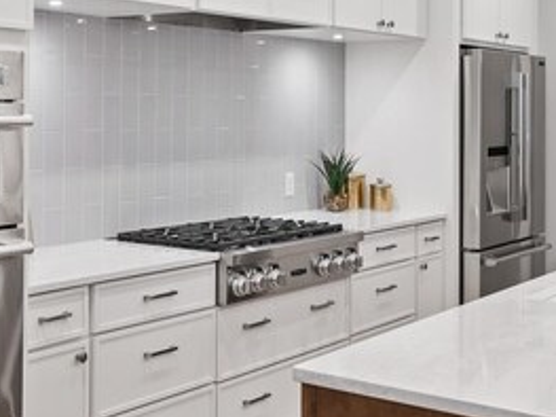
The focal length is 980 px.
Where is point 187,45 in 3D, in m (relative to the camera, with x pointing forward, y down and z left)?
(4.13, -0.69, 0.39)

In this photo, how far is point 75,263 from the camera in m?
3.29

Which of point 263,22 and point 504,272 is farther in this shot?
point 504,272

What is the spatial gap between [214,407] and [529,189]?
254cm

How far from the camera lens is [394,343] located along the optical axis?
214cm

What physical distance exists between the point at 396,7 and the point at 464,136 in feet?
2.45

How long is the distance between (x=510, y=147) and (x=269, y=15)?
1.87 meters

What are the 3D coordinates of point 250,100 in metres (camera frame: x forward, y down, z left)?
(4.55, -0.50, 0.13)

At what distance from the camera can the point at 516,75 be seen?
5.22 meters

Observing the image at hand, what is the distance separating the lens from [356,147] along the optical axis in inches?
205

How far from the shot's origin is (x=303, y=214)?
4821 millimetres

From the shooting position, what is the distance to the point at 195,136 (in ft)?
13.9

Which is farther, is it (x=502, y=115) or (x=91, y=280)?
(x=502, y=115)

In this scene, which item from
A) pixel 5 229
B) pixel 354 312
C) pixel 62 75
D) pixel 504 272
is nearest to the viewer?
pixel 5 229

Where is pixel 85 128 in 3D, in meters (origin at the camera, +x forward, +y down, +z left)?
(3.72, -0.31, 0.73)

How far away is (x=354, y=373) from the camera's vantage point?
1893mm

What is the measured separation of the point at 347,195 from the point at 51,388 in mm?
2378

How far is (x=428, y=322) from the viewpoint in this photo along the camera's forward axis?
2.36 m

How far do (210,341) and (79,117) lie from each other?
97 cm

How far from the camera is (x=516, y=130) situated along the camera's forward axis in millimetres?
5241

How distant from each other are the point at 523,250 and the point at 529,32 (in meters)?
1.26

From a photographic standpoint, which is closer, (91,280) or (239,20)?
(91,280)

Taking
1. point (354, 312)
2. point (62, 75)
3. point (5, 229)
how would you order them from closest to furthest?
point (5, 229), point (62, 75), point (354, 312)
